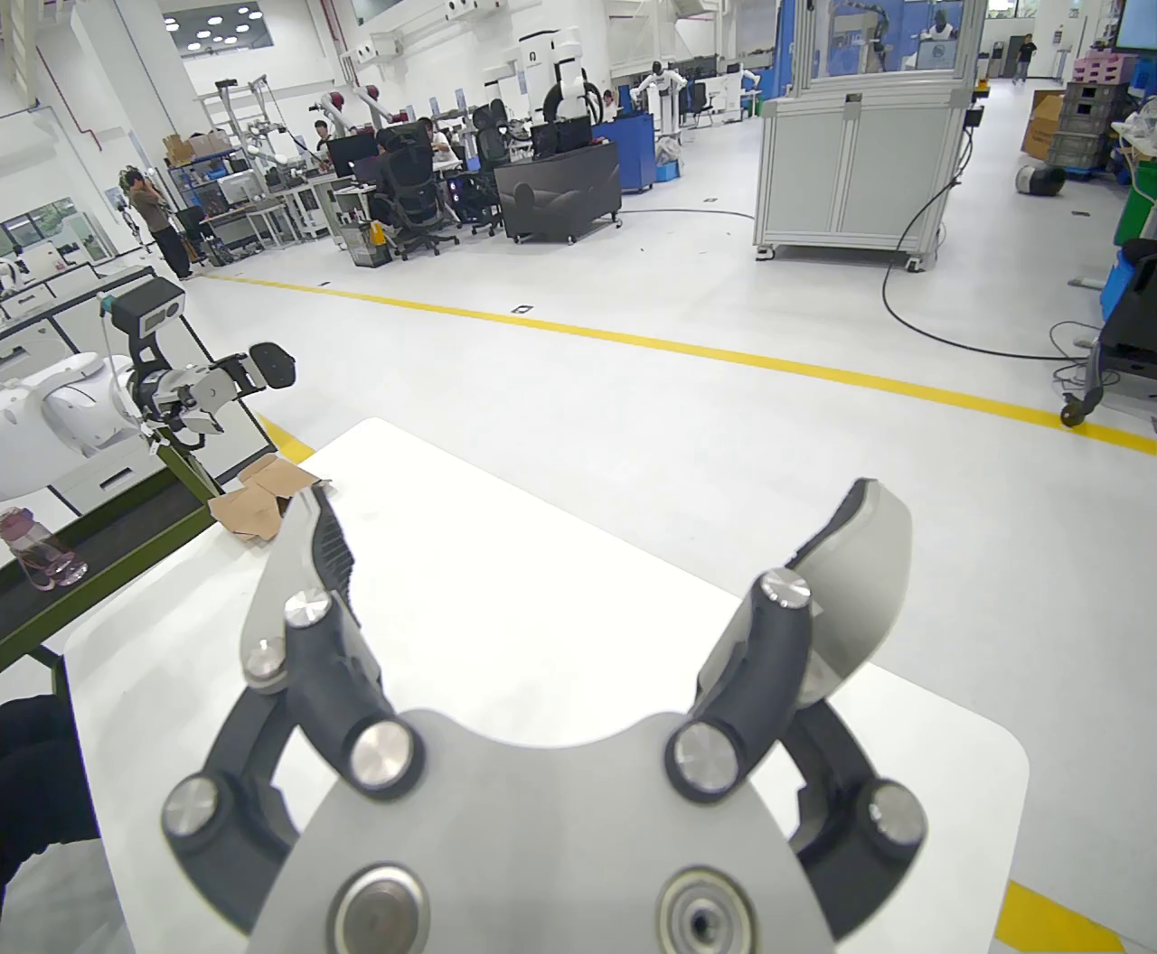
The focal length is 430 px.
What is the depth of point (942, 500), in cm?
123.8
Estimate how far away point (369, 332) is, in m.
2.65
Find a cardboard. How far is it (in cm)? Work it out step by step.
Pixel: (250, 511)
Opposite edges: (230, 531), (293, 464)
Span in pixels = sqrt((293 - 230)**2 + (531 - 464)**2) = 92 px
Real span ~ 13.2 cm
Distance from the camera = focal length * real span / span in pixels = 430 * 13.2 / 92 = 61.7 cm
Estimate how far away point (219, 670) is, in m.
0.48
